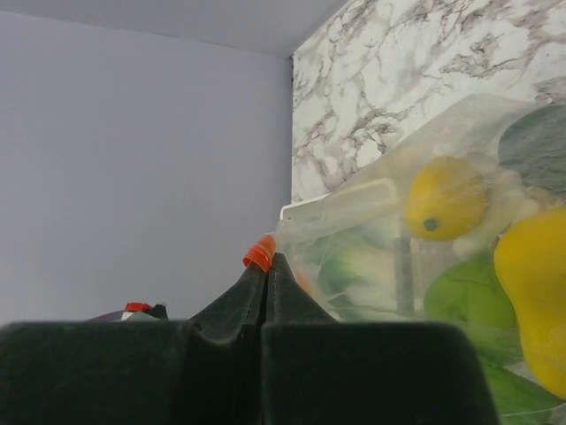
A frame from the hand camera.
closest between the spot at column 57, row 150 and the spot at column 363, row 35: spot at column 363, row 35
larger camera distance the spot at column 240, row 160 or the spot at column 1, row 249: spot at column 240, row 160
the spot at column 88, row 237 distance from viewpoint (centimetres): 67
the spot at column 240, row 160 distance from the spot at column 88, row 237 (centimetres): 35
